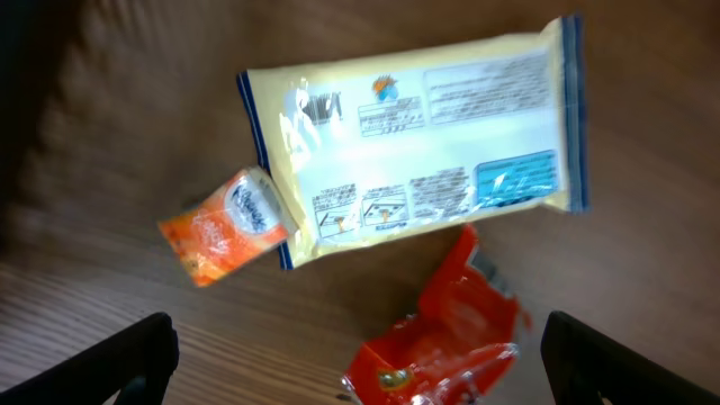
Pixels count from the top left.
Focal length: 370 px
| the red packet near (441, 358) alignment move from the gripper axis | Right by 5.5 cm / down by 12.9 cm. |
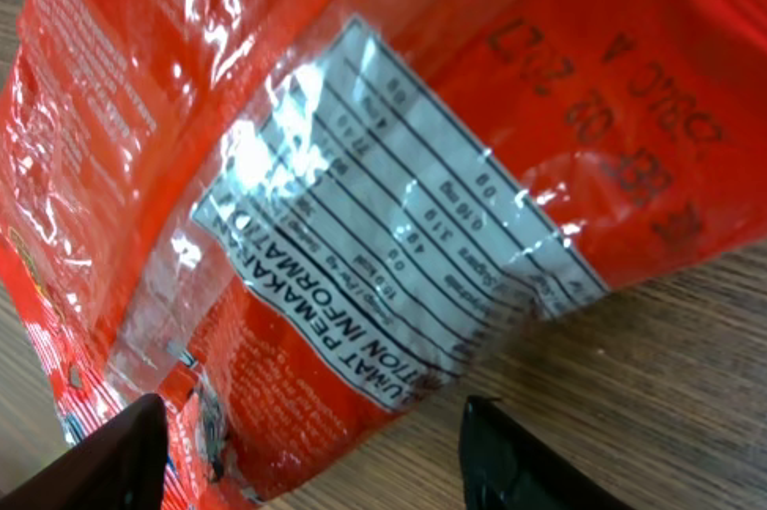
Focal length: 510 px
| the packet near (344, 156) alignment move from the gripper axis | Right by 0.4 cm / up by 5.5 cm. |
